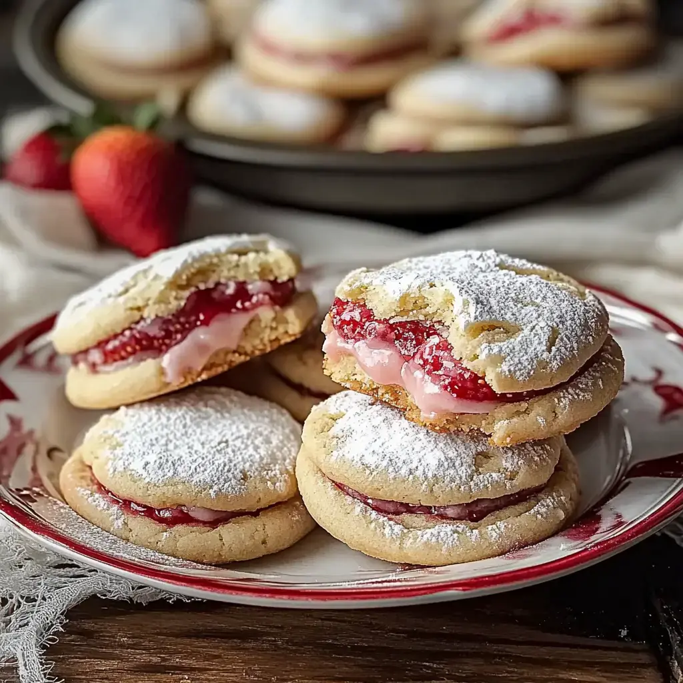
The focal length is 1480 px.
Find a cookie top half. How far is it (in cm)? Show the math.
Location: (491, 314)
Edge pixels: (348, 275), (602, 343)
Span in the image = √((602 − 348)² + (343 − 275)²) = 263 px
True span ≈ 5.7 cm
Depth = focal length × true span ÷ span in the image = 1480 × 5.7 ÷ 263 = 32.1 cm
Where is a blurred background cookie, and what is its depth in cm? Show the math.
Location: (465, 108)
Edge pixels: (369, 124), (563, 91)
Span in the image = √((563 − 369)² + (124 − 91)²) = 197 px
True span ≈ 6.9 cm
Depth = focal length × true span ÷ span in the image = 1480 × 6.9 ÷ 197 = 51.8 cm
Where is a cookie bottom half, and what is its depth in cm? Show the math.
Location: (507, 415)
Edge pixels: (326, 373), (609, 400)
Span in the image = √((609 − 326)² + (400 − 373)²) = 284 px
True span ≈ 6.1 cm
Depth = focal length × true span ÷ span in the image = 1480 × 6.1 ÷ 284 = 31.8 cm
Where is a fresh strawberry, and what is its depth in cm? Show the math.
Location: (133, 188)
Edge pixels: (97, 132), (169, 245)
Span in the image = √((169 − 97)² + (245 − 132)²) = 134 px
True span ≈ 4.5 cm
Depth = focal length × true span ÷ span in the image = 1480 × 4.5 ÷ 134 = 49.7 cm
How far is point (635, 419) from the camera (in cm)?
36.2
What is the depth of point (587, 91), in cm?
54.1
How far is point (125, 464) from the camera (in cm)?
33.5
